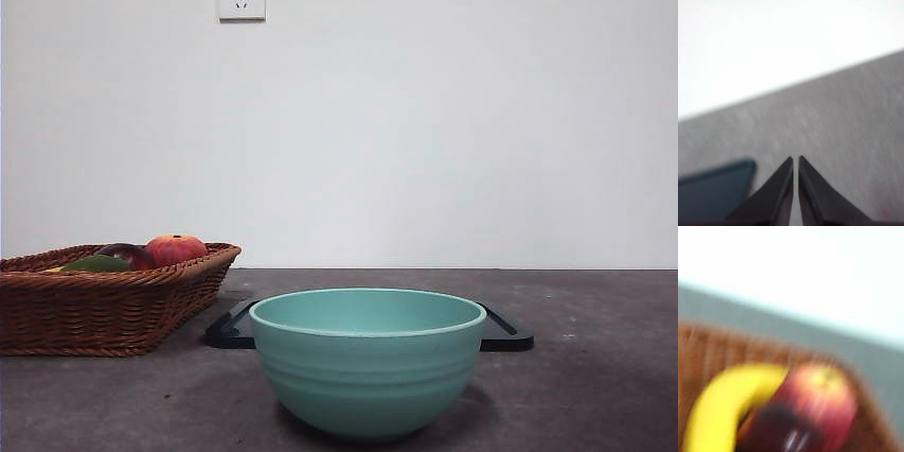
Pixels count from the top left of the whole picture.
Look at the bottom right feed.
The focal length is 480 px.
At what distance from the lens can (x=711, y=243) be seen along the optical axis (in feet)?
2.360

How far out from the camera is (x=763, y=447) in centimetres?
32.8

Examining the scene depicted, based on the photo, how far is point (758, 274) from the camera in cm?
75.1

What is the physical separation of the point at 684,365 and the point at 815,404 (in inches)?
5.33

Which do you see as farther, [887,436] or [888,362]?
[888,362]

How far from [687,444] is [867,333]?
54.5cm

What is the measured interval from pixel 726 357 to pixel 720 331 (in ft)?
0.086

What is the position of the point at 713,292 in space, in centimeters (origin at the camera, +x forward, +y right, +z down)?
(75.2, -12.2, -7.4)

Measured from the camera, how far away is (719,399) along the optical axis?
36.9cm

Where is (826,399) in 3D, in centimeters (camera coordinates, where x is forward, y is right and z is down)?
(38.4, 2.8, 4.8)

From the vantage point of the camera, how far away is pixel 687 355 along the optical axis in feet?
1.446

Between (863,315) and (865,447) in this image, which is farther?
(863,315)

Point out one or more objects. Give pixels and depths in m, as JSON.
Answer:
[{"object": "banana", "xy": [718, 422], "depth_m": 0.342}]

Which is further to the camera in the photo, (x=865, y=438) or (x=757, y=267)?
(x=757, y=267)

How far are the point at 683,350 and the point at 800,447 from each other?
164mm

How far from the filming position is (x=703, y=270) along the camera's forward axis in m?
0.735

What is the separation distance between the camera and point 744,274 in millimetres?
748

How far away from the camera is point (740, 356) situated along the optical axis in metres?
0.463
